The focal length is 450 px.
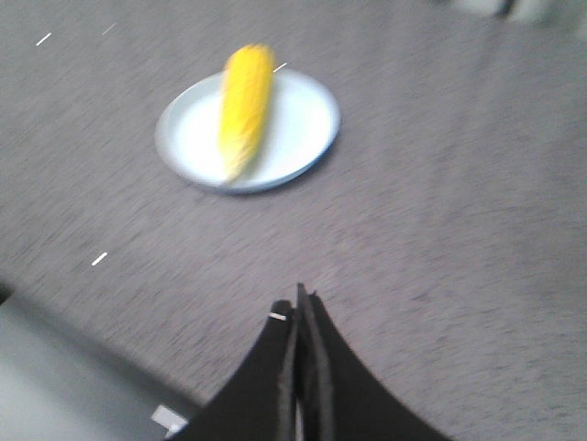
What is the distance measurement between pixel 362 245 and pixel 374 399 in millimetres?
334

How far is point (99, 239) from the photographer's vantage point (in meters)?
0.408

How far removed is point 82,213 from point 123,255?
0.070m

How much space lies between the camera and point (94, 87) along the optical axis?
560mm

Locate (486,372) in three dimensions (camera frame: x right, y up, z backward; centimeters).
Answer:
(14.1, -11.7, -32.8)

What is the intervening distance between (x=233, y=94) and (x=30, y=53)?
339 mm

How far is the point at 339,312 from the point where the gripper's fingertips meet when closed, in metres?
0.250

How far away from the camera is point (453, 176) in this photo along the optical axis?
457 mm

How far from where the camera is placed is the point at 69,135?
0.502m

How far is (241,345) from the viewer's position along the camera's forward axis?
342 mm

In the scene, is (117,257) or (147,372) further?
(117,257)

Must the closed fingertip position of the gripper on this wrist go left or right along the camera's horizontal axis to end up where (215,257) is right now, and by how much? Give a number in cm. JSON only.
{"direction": "left", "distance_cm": 6.8}

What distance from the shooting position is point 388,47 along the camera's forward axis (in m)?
0.615

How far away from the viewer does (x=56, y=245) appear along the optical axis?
40.4 cm

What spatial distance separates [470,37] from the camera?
2.068 ft

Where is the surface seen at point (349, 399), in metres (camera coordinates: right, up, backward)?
(0.009, -0.029, -0.071)

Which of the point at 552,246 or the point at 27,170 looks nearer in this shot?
the point at 552,246

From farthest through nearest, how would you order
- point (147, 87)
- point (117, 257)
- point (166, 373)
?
point (147, 87) → point (117, 257) → point (166, 373)

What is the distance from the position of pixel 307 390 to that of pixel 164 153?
0.429 metres

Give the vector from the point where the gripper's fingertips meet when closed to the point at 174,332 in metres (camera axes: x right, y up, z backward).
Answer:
(-0.092, -0.062, -0.234)

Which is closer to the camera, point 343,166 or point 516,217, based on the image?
point 516,217

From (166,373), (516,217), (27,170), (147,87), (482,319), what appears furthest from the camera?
(147,87)

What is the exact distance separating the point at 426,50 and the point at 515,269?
1.134ft

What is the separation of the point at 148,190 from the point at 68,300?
12.8 centimetres

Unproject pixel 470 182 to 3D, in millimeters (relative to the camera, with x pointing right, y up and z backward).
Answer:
(180, 27, -452)

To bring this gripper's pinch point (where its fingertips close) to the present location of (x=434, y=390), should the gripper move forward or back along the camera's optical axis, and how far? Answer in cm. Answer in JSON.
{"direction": "forward", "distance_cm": 20.3}

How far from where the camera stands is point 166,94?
1.809ft
